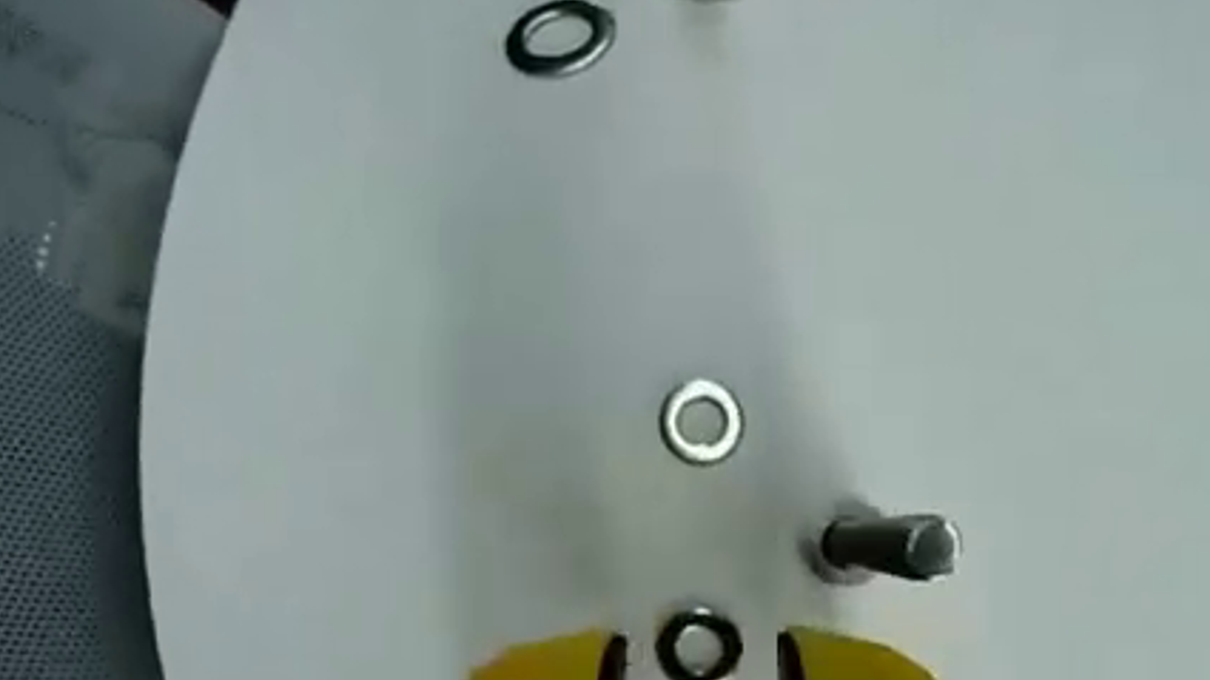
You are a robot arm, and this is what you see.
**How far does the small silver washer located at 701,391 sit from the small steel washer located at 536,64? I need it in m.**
0.116

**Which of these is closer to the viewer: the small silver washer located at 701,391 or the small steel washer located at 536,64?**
small silver washer

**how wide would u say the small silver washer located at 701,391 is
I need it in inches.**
0.8

